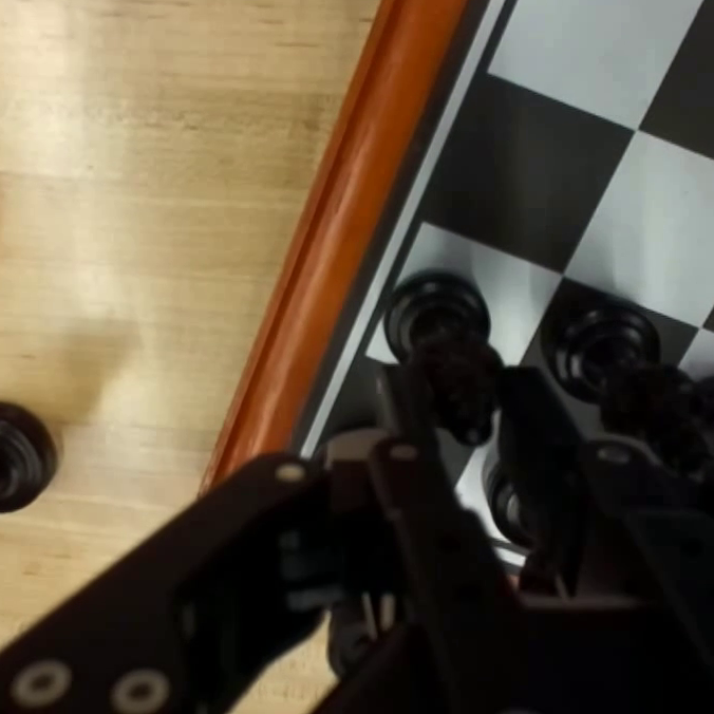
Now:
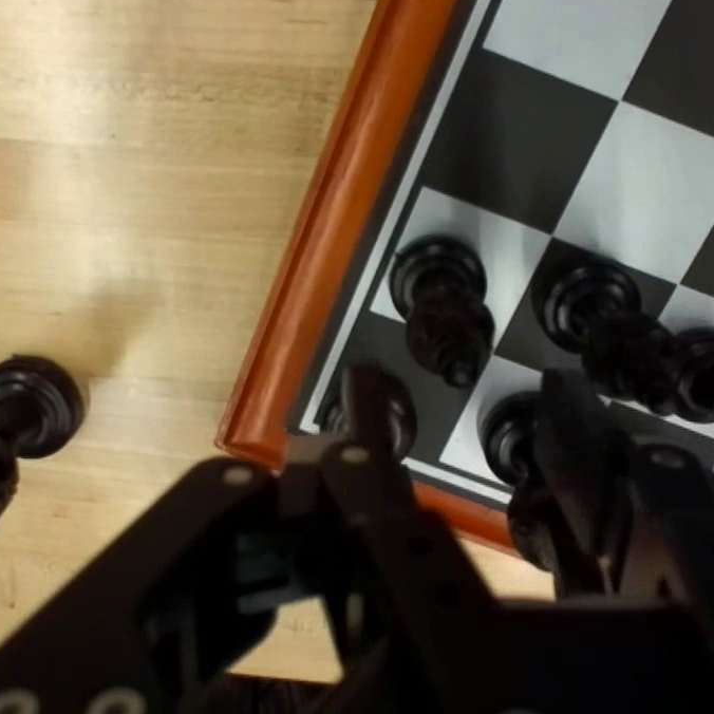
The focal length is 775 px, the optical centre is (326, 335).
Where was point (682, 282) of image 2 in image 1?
[705, 326]
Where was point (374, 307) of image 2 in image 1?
[370, 352]
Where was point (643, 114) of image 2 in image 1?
[662, 145]
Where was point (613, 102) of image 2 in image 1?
[628, 132]
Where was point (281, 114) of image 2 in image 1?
[270, 144]
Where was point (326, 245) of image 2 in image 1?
[318, 285]
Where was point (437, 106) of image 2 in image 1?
[439, 135]
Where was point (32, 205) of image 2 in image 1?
[1, 240]
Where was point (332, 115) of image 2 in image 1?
[324, 145]
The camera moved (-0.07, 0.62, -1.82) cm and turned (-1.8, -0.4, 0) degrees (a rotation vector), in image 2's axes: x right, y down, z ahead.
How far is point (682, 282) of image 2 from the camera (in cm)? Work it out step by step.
In image 1: (705, 326)
Lens distortion: small
With the camera's turn undone = (705, 326) rotated by (1.8, 0.4, 0) degrees = (712, 302)
Parallax in x = 712 - 682 = 30 px
Pixels from centre = 712 - 326 = 386 px
Depth = (focal length * move right - pixels from centre * move ahead) / parallax = (775 * (-0.07) - 386 * (-1.82)) / 30 = (-54.25 - (-702.52)) / 30 = 648.27 / 30 = 21.6 cm
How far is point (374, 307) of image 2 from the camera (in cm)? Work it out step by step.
In image 1: (370, 352)
Lens distortion: small
With the camera's turn undone = (370, 352) rotated by (1.8, 0.4, 0) degrees = (375, 328)
Parallax in y = 328 - 307 = 21 px
Pixels from centre = 328 - 335 = -7 px
Depth = (focal length * move down - pixels from centre * move ahead) / parallax = (775 * 0.62 - (-7) * (-1.82)) / 21 = (480.5 - 12.74) / 21 = 467.76 / 21 = 22.3 cm
